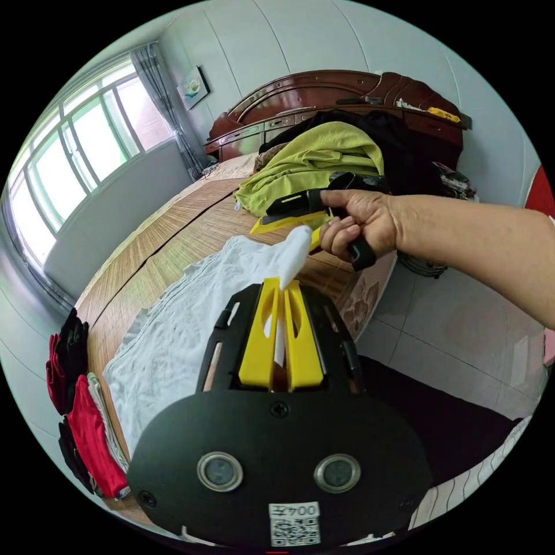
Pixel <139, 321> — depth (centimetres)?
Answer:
43.6
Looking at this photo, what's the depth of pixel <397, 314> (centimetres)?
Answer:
88.2
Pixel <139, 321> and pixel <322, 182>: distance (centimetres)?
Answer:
80.8
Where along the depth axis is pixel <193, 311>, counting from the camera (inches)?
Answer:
15.8
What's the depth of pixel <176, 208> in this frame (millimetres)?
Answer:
1178
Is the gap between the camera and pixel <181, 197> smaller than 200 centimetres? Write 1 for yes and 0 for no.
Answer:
1
